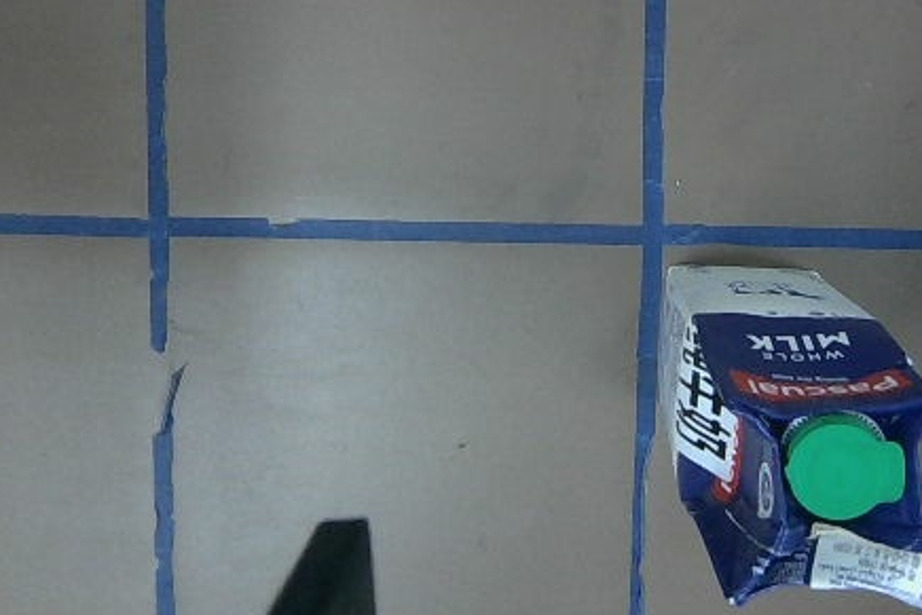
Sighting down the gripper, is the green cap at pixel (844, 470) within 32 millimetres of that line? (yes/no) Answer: No
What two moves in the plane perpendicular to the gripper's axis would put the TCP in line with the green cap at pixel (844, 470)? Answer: 64 millimetres right / 45 millimetres down
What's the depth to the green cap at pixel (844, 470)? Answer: 297 millimetres
